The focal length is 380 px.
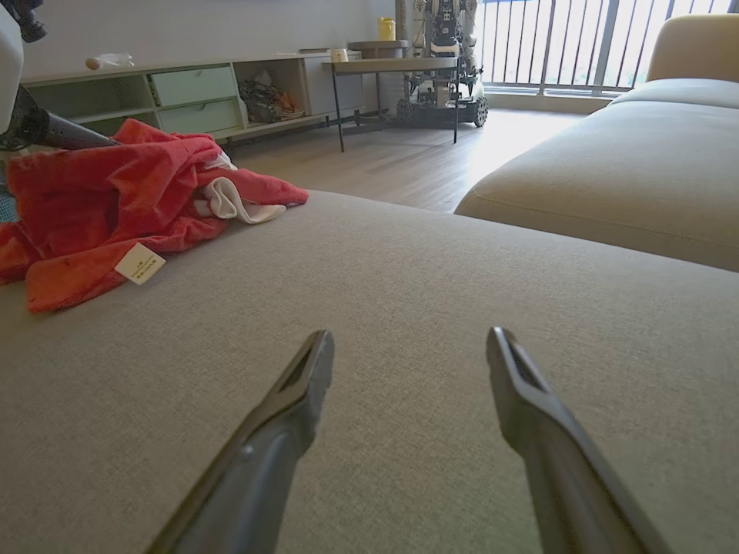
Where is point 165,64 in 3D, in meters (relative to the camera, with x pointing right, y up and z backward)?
(-0.940, 0.981, -1.887)

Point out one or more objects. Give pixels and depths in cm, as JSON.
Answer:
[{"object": "garment", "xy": [118, 200], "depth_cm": 34.4}, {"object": "small table", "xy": [396, 66], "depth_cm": 228.4}]

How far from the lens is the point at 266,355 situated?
21.0 centimetres

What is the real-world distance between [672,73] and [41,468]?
3011 mm

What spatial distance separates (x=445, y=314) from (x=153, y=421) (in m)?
0.160

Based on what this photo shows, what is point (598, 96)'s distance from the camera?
323.1 cm

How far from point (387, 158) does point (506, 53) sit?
2342 millimetres

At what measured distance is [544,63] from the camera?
3.490m

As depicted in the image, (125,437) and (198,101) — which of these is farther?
(198,101)

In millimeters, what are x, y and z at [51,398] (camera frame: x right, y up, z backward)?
(-170, -65, -208)

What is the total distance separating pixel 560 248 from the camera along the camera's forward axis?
0.306m

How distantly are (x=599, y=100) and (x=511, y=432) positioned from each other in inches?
154.70

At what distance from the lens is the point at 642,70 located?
9.968ft

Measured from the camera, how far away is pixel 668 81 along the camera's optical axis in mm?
1758

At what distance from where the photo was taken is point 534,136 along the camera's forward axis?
2572mm

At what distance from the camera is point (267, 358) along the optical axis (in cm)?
20.9

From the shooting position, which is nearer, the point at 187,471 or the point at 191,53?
the point at 187,471

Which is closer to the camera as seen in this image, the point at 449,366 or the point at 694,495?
the point at 694,495
